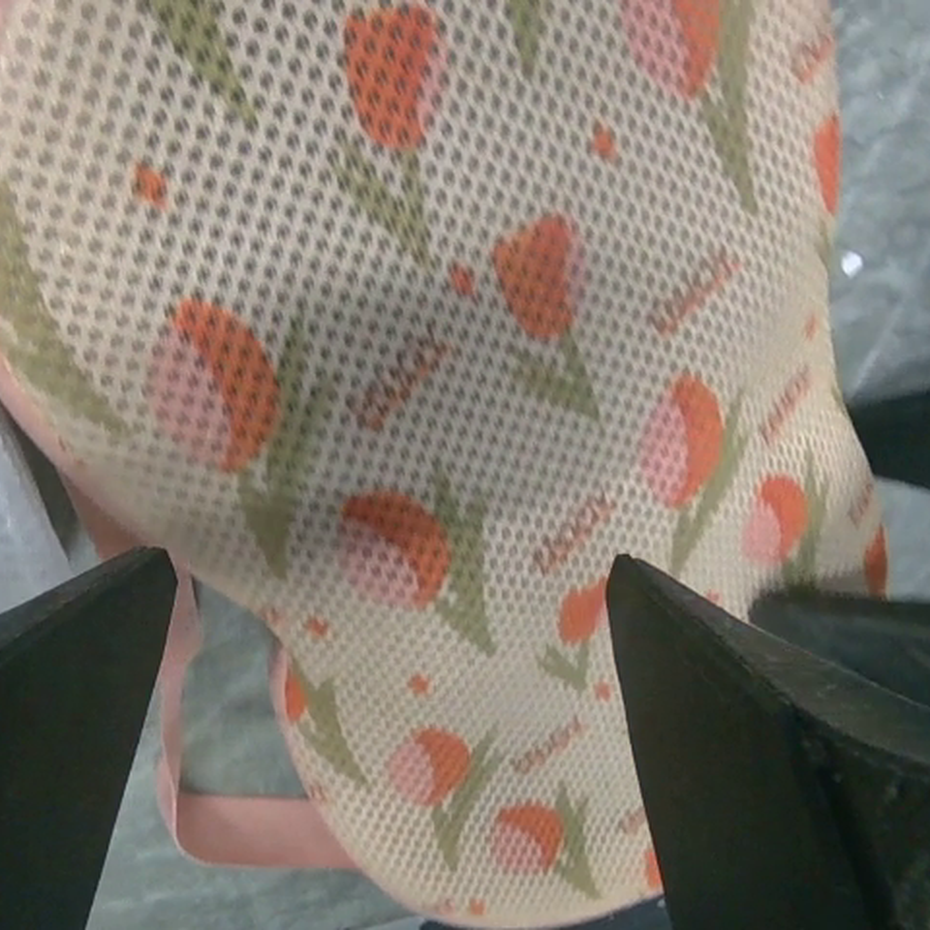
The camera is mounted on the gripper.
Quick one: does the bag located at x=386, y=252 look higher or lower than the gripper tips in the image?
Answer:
higher
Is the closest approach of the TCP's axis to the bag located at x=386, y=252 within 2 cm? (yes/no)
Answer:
no
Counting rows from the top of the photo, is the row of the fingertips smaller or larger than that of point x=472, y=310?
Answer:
larger
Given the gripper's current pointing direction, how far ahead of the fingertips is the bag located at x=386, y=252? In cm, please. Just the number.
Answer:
4.0
